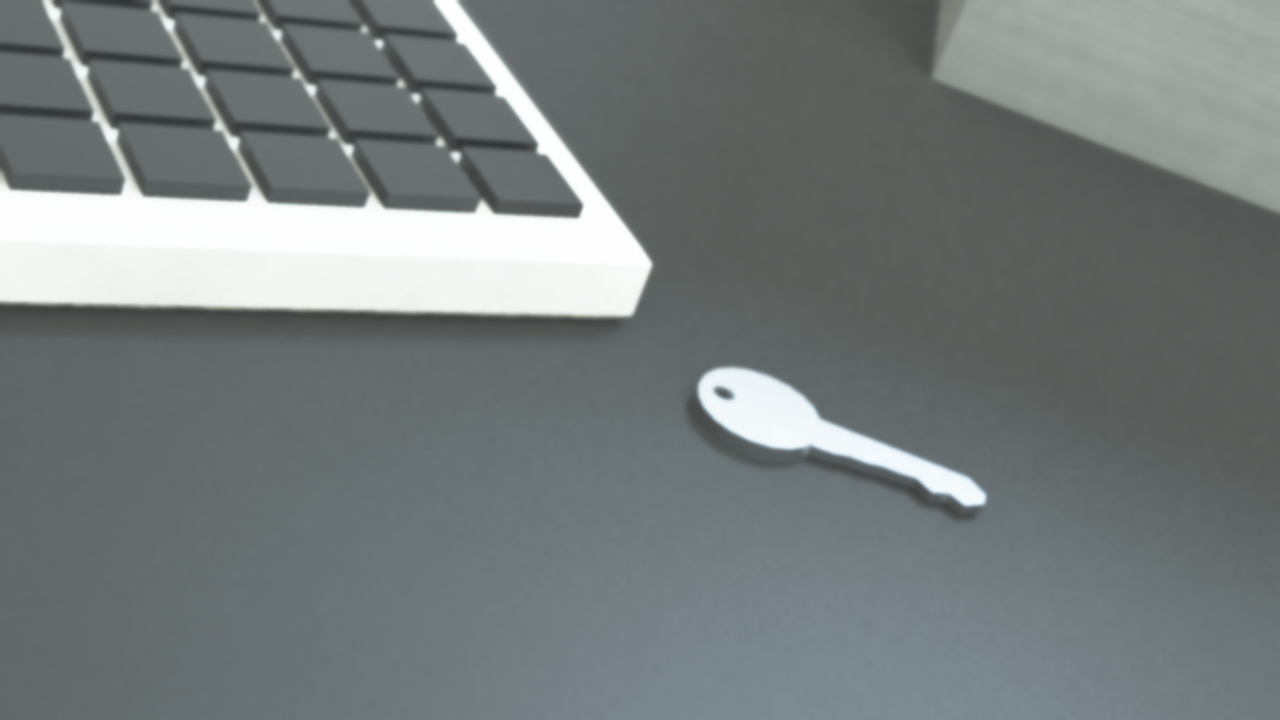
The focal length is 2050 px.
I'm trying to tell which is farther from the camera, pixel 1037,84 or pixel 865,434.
Pixel 1037,84.
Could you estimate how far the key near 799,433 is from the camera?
Roughly 32.3 centimetres.
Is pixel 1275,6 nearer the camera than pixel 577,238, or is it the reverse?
Pixel 577,238.
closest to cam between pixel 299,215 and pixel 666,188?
Pixel 299,215.
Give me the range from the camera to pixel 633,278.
Roughly 33.4 centimetres.
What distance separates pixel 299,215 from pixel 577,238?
Roughly 4.7 centimetres.
